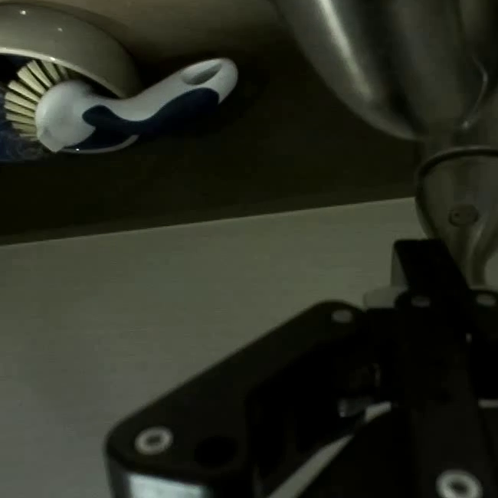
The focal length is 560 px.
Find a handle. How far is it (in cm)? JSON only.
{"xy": [181, 98], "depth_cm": 36.2}
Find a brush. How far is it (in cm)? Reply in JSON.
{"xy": [54, 106], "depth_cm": 37.0}
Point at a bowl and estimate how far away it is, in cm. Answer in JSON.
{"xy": [14, 33], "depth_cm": 34.2}
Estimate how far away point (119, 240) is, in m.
0.45
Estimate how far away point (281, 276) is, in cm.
38.5
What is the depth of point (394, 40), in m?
0.10
